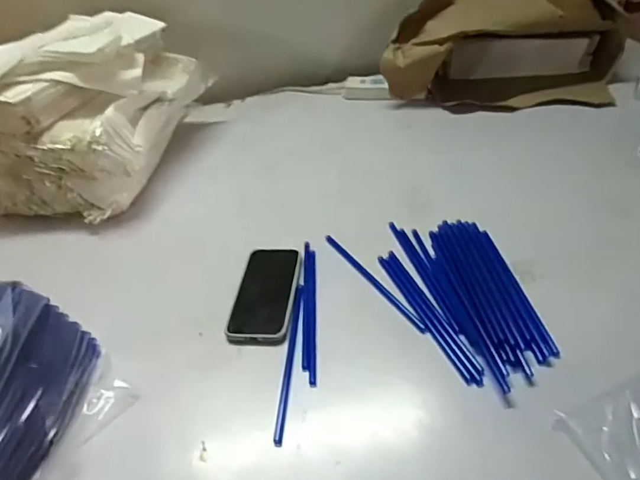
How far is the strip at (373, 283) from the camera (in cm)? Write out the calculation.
Edges: (326, 235), (426, 333)
Actual size across the view ≈ 19.0 cm
Size in pixels = √((426 - 326)² + (333 - 235)²) = 140 px
Focal length ≈ 470 px
Distance from the camera = focal length · actual size / size in pixels = 470 · 19.0 / 140 = 63.8 cm
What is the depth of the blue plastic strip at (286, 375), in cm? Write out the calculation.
Edges: (299, 285), (277, 447)
Actual size across the view ≈ 19.2 cm
Size in pixels = √((299 - 277)² + (447 - 285)²) = 163 px
Distance from the camera = focal length · actual size / size in pixels = 470 · 19.2 / 163 = 55.4 cm
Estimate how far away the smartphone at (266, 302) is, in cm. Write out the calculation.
Edges: (273, 249), (253, 344)
Actual size across the view ≈ 12.9 cm
Size in pixels = √((273 - 253)² + (344 - 249)²) = 97 px
Distance from the camera = focal length · actual size / size in pixels = 470 · 12.9 / 97 = 62.5 cm
